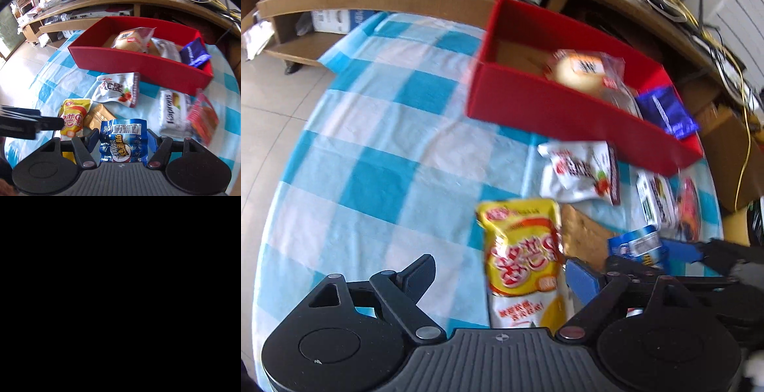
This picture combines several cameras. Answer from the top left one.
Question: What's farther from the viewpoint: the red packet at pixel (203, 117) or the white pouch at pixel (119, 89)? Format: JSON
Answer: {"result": "white pouch"}

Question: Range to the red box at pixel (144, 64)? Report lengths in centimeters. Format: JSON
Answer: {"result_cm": 17.5}

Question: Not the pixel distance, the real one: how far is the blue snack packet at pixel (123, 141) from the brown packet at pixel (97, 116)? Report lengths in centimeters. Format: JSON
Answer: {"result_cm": 8.0}

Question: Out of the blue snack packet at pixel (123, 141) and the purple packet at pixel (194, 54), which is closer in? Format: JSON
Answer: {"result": "blue snack packet"}

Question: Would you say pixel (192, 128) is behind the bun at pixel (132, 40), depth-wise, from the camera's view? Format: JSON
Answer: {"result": false}

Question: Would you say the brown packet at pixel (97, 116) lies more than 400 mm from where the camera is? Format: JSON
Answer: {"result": false}

